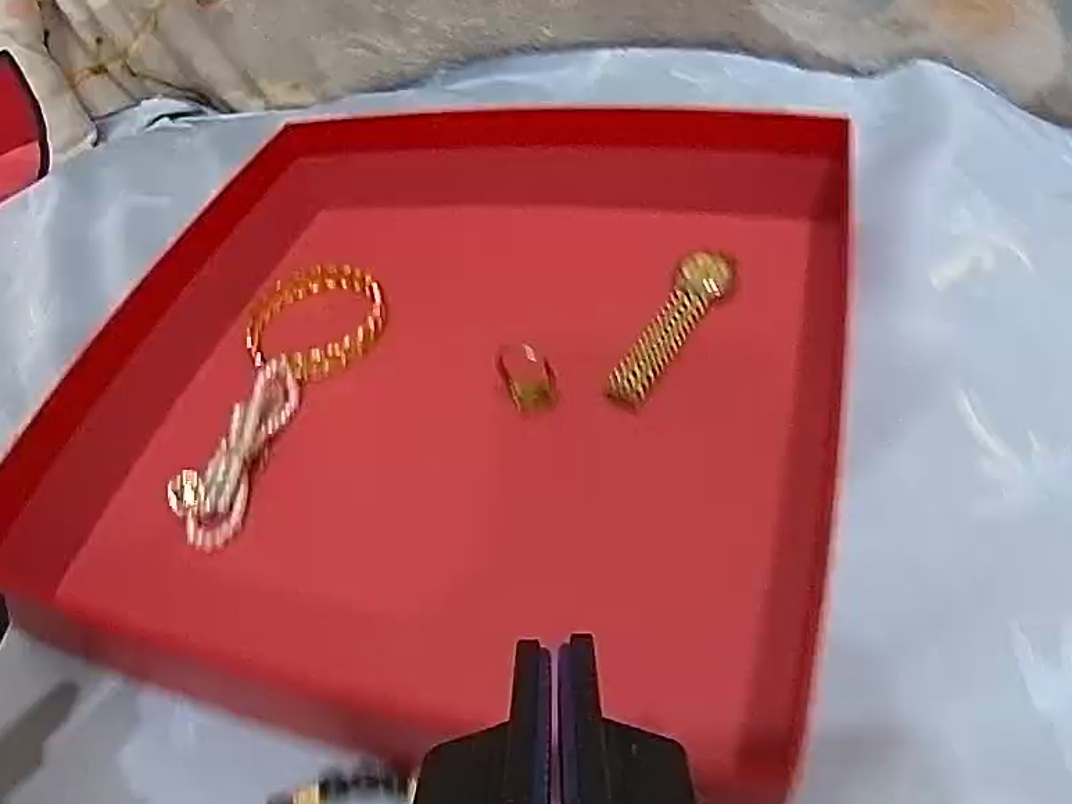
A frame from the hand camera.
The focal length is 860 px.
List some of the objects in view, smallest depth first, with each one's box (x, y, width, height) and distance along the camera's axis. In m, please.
1. gold ring: [496, 342, 61, 72]; 0.280 m
2. gold ring: [244, 263, 142, 121]; 0.303 m

